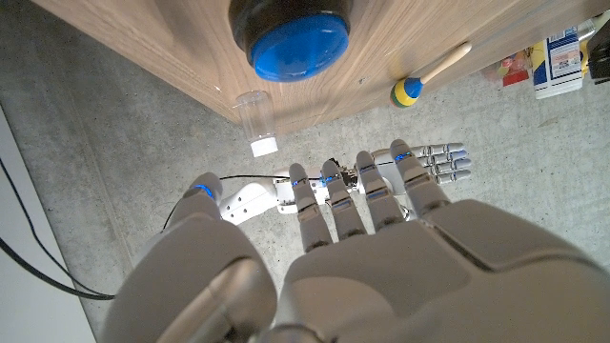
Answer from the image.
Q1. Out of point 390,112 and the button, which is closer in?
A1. the button

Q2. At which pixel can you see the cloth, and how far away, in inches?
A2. I can't find the cloth in this picture.

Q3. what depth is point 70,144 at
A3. around 32.7 in

